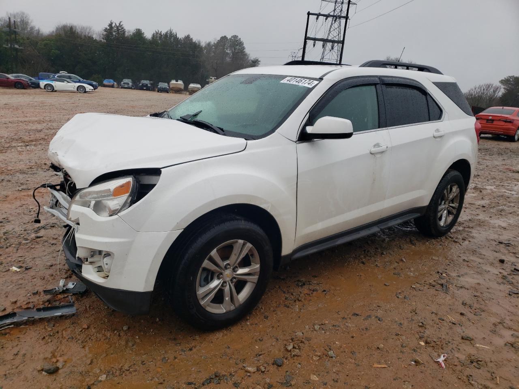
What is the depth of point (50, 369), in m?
2.328
